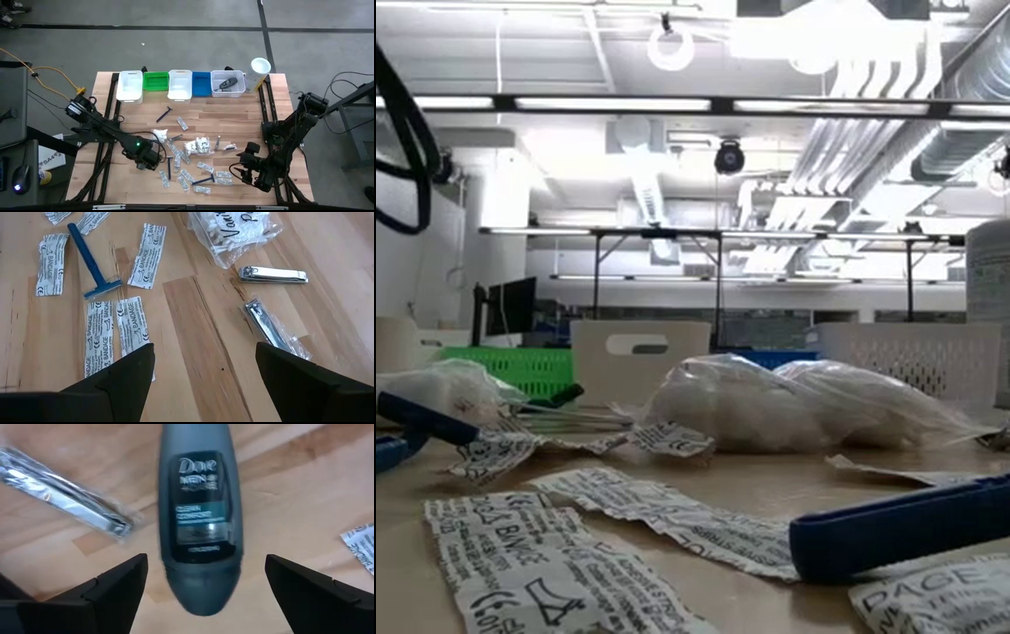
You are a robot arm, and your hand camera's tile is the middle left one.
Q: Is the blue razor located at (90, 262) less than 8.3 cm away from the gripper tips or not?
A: No.
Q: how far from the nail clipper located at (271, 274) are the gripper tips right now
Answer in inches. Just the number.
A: 5.7
